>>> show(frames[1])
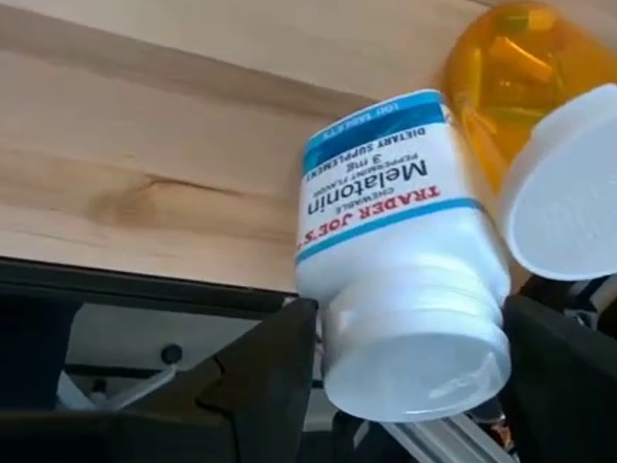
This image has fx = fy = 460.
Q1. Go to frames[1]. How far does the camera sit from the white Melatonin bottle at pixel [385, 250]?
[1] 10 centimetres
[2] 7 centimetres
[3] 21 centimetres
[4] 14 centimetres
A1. 1

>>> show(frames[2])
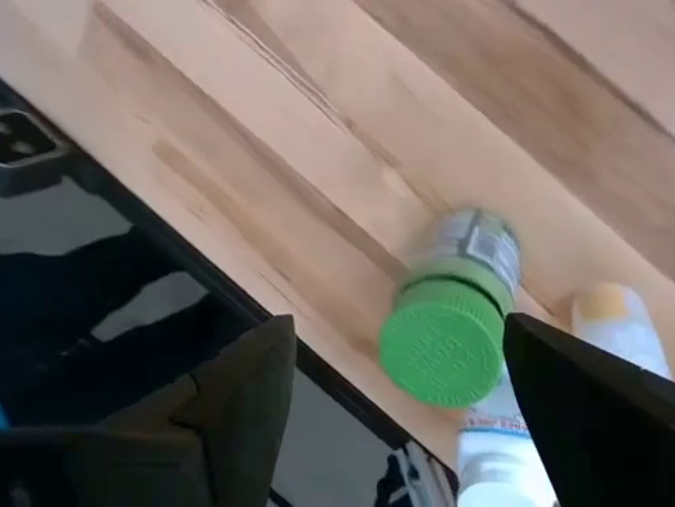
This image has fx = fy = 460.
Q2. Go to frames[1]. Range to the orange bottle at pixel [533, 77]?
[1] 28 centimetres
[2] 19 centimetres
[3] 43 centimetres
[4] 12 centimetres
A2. 4

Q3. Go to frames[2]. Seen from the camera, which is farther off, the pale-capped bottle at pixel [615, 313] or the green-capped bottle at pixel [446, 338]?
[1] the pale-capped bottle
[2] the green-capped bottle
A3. 1

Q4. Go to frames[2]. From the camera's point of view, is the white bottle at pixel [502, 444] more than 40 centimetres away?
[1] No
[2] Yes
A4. 1

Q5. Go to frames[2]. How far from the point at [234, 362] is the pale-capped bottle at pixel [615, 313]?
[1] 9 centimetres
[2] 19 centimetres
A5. 2

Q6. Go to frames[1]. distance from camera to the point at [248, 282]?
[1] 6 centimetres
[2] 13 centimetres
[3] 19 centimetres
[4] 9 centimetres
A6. 3

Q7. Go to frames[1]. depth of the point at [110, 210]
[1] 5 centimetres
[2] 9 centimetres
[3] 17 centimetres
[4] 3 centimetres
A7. 3

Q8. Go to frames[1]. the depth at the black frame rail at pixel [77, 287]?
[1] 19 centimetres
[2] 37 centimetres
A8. 1

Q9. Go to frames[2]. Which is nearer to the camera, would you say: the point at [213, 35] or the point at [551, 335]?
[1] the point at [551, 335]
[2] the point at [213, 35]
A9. 1

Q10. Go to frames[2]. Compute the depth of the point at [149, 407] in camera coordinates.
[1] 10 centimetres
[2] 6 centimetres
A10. 2

